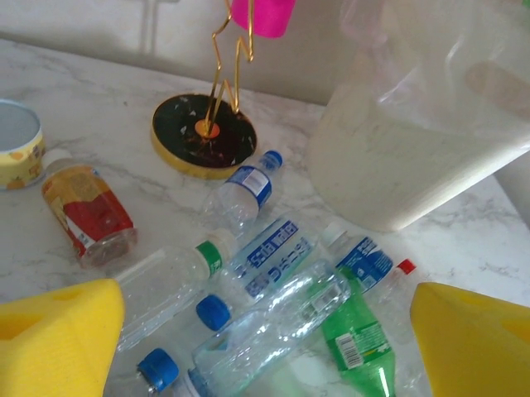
[INFO] lateral move to align with the green bottle @ (356, 339): right 3.5 inches
[INFO] Wrist image vertical direction from the tool axis for the green bottle @ (356, 339): down
[INFO] the blue label @ (367, 260) from gripper fingertips: 12.3 inches
[INFO] fingertips to the green bottle @ (356, 339) along approach axis: 5.7 inches
[INFO] finger-to-ridged white cap @ (55, 155) gap: 13.3 inches
